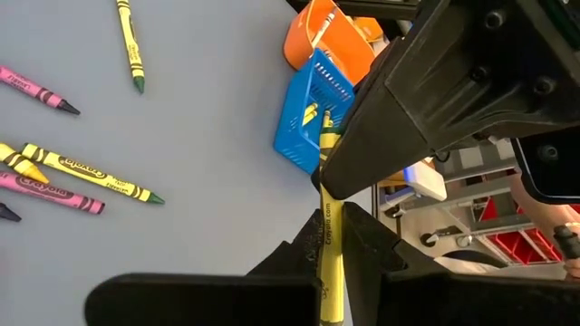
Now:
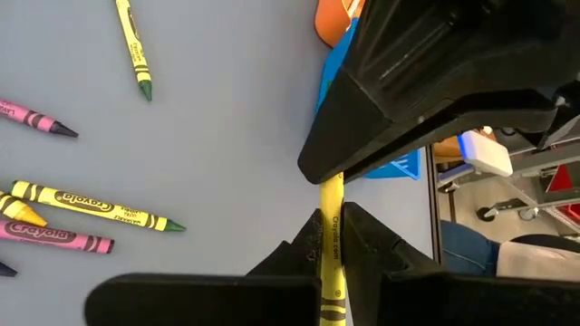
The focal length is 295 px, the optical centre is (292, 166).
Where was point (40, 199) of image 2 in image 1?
[45, 161]
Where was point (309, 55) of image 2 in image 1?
[277, 74]
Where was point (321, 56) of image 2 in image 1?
[286, 76]
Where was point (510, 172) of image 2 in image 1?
[445, 197]
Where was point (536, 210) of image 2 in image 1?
[470, 238]
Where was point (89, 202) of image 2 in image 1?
[86, 168]
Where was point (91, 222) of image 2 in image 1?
[87, 186]
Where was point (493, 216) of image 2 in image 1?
[434, 242]
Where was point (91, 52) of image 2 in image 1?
[95, 46]
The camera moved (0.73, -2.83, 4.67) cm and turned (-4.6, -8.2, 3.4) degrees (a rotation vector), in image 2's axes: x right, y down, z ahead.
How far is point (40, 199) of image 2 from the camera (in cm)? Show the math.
In image 1: (45, 161)
Lens distortion: small
Corrected for the turn = (45, 161) rotated by (4.6, 8.2, -3.4) degrees = (108, 151)
Disparity in x = 108 - 40 = 68 px
Pixels from centre = 108 - 292 = -184 px
Depth = (focal length * move right - pixels from centre * move ahead) / disparity = (295 * 0.73 - (-184) * 4.67) / 68 = (215.35 - (-859.28)) / 68 = 1074.63 / 68 = 15.8 cm
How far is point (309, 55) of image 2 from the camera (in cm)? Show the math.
In image 1: (277, 74)
Lens distortion: small
Corrected for the turn = (277, 74) rotated by (4.6, 8.2, -3.4) degrees = (313, 47)
Disparity in y = 47 - 55 = -8 px, too small to triangulate
Depth by eye ~ 33.4 cm
